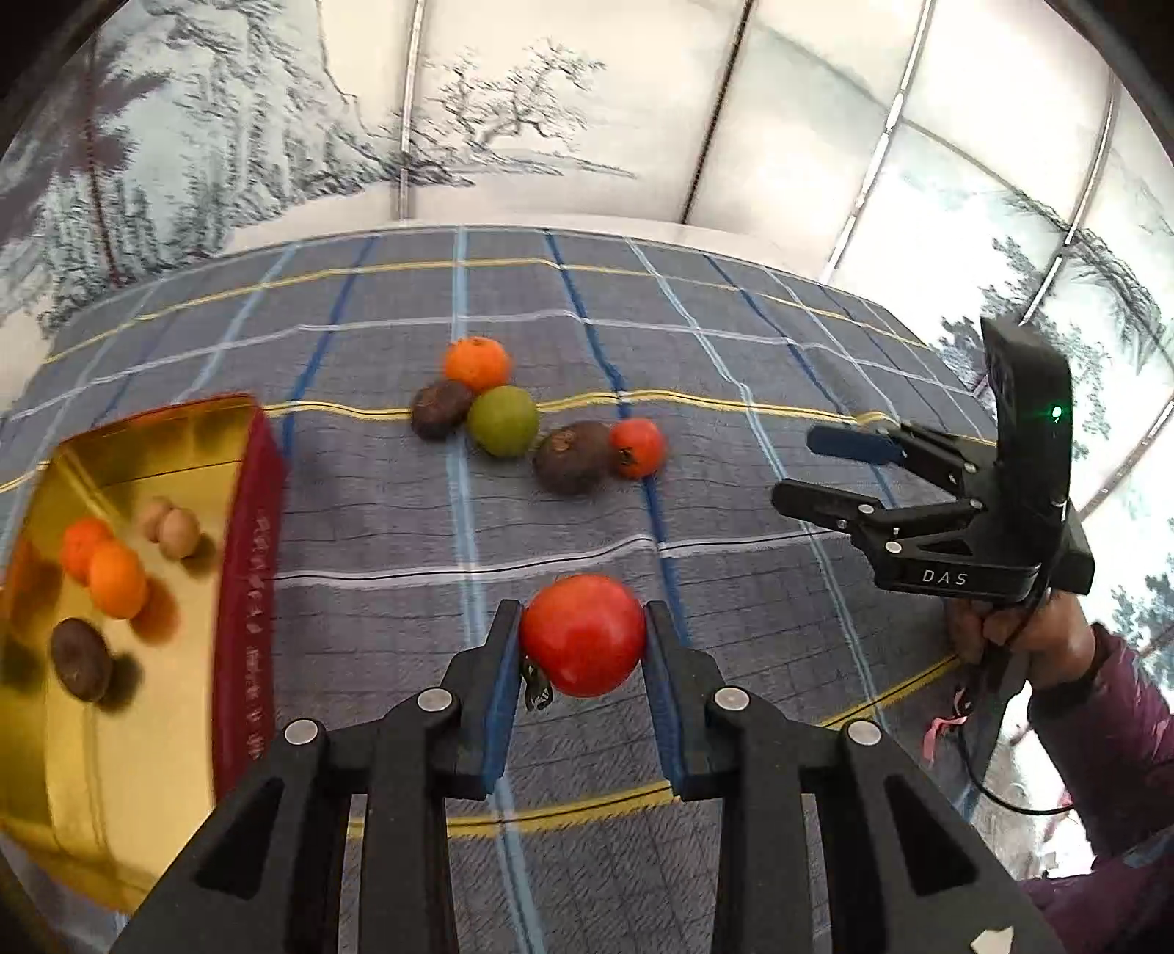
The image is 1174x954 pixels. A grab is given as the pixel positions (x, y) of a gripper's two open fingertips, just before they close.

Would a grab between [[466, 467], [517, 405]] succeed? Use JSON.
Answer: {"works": true}

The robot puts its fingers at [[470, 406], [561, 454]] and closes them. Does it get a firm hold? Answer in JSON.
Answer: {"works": false, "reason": "blocked"}

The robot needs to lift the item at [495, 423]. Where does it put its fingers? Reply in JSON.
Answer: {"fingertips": [[448, 459], [553, 420]]}

